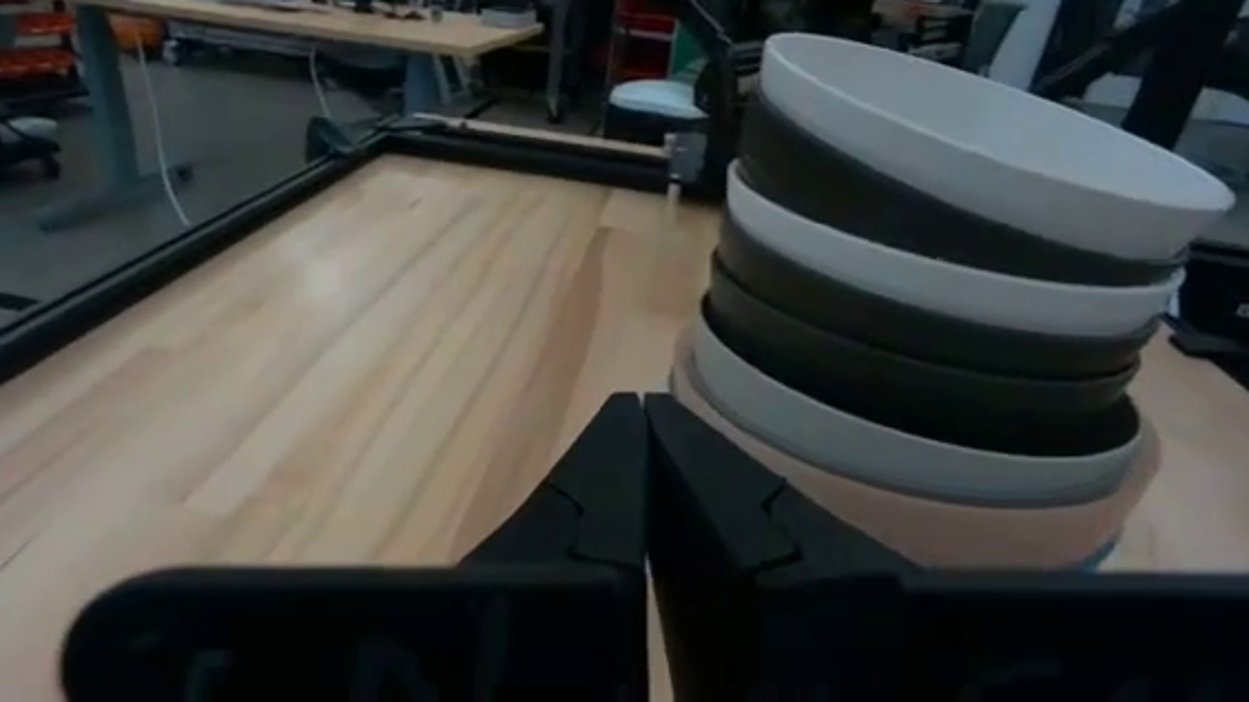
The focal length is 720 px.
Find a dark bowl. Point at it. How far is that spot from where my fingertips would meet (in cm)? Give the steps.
Where the fingertips would meet: at (654, 436), depth ~ 11.0 cm
Dark bowl: at (933, 337), depth ~ 18.1 cm
Ahead = object depth - fingertip depth = 18.1 - 11.0 = 7.1 cm
Right of the fingertips ~ 7.7 cm
Down from the fingertips ~ -1.2 cm
Total distance = sqrt(ahead**2 + right**2 + down**2) = sqrt(7.1**2 + 7.7**2 + (-1.2)**2) = 10.5 cm
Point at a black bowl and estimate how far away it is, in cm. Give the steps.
Location: (993, 413)
Edge pixels: (707, 321), (1137, 428)
Size in the image = sqrt((1137 - 707)**2 + (428 - 321)**2) = 443 px
True size ~ 12.4 cm
Distance = focal length * true size / size in the image = 720 * 12.4 / 443 = 20.2 cm
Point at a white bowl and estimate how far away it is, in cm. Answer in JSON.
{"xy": [993, 300], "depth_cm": 17.2}
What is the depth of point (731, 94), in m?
0.532
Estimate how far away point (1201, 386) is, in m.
0.496
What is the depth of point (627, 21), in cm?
477.6
